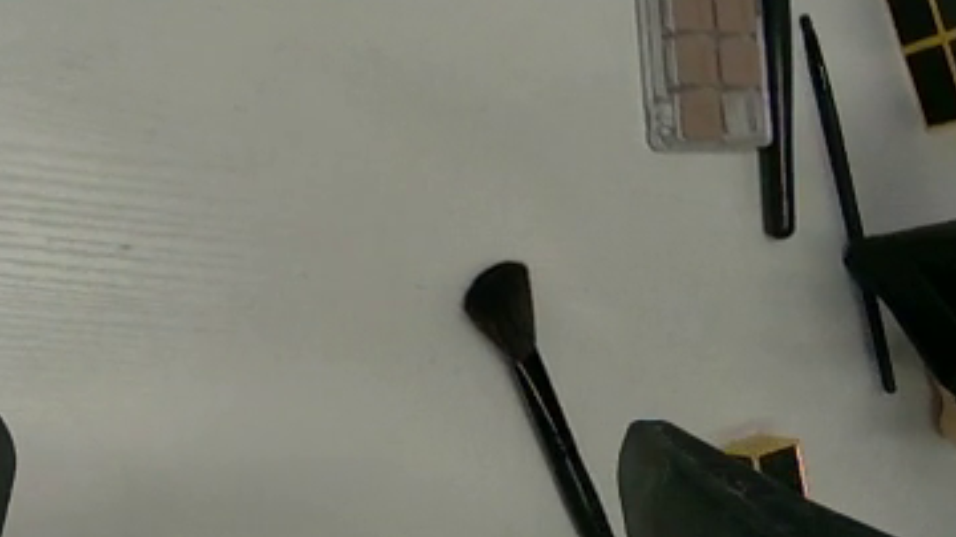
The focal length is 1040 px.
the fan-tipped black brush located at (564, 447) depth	0.372 meters
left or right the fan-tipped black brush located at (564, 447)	Right
